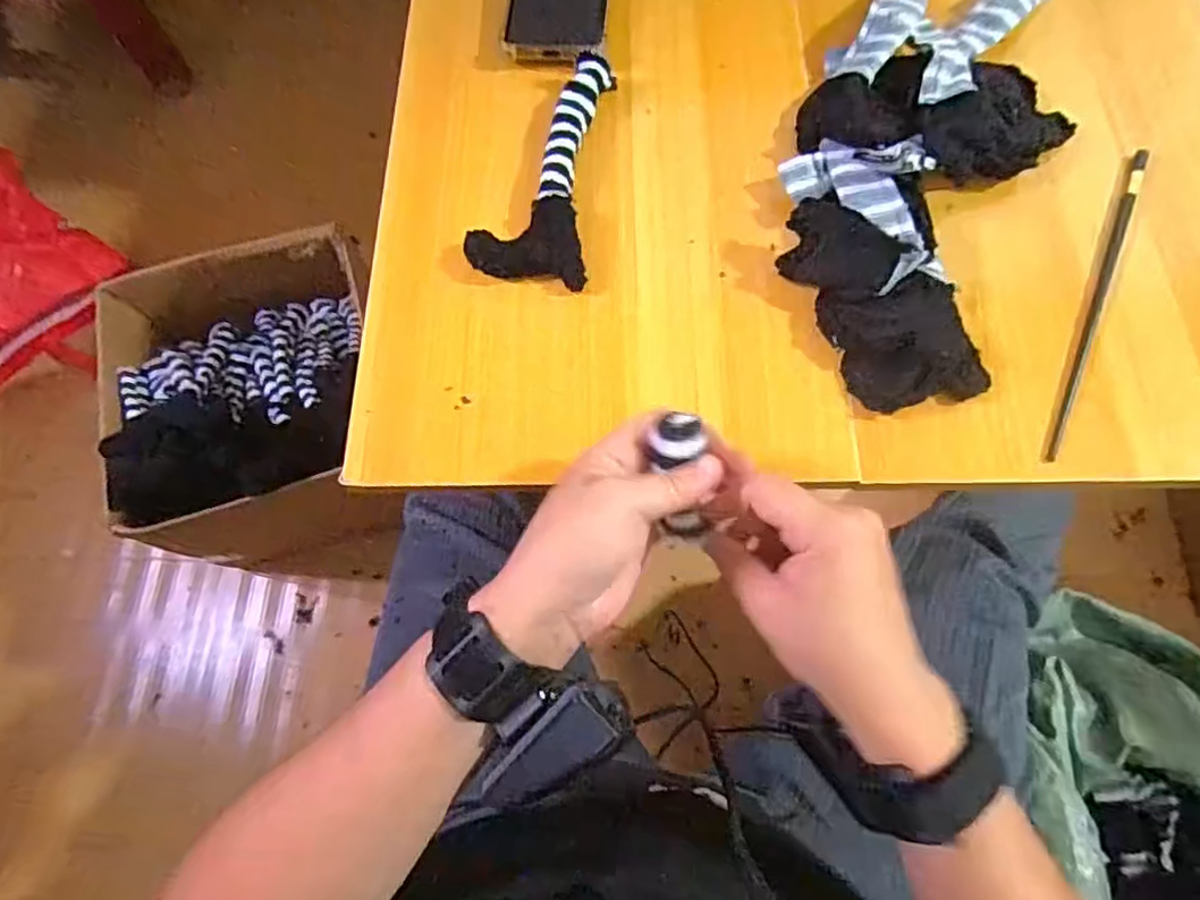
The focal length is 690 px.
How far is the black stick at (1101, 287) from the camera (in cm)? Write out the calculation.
Endpoints: (1142, 148), (1045, 463)
True size ≈ 20.2 cm
Size in the image = √((1142 - 1045)² + (463 - 148)²) = 330 px
Depth = focal length · true size / size in the image = 690 · 20.2 / 330 = 42.2 cm
